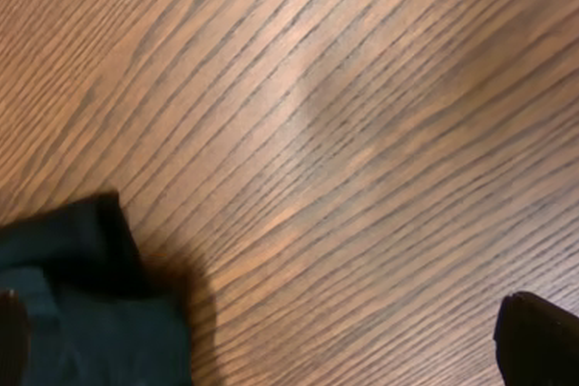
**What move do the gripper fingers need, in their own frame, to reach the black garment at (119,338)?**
80 millimeters to the left, 148 millimeters down, 133 millimeters forward.

